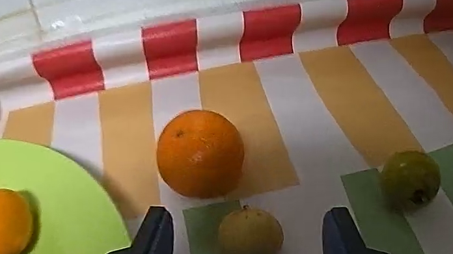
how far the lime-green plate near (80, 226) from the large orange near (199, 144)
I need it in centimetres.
6 cm
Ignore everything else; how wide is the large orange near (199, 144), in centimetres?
4 cm
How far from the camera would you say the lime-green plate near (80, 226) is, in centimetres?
16 cm
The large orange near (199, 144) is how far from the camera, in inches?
7 in
